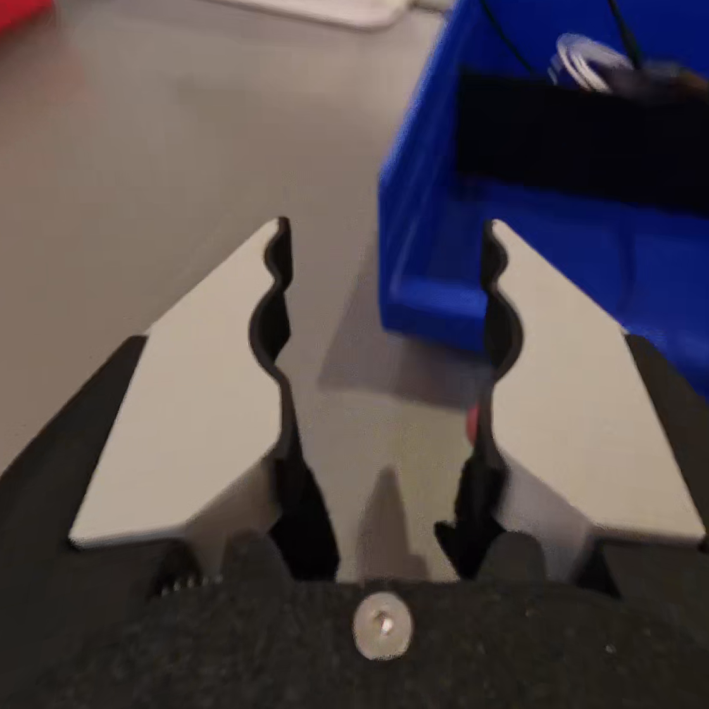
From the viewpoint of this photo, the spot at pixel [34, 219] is 12 in away.
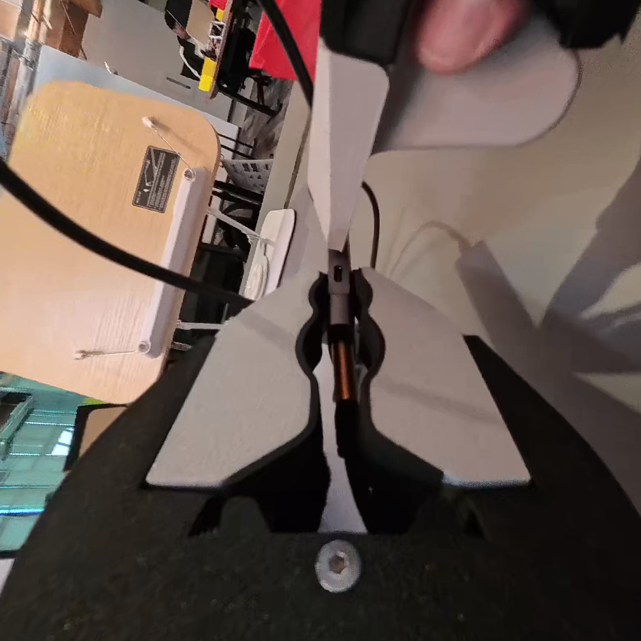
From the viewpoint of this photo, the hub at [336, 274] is 5 in away.
